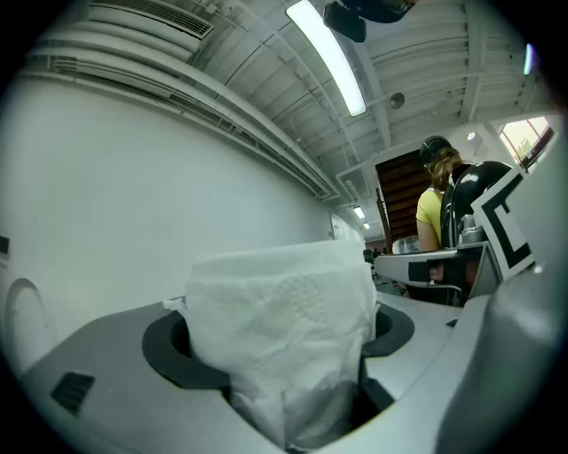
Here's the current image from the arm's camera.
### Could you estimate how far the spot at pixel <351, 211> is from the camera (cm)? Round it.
400cm

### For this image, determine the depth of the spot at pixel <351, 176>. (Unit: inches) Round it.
104in

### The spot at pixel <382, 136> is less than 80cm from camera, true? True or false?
false

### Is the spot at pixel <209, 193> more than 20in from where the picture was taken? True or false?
true

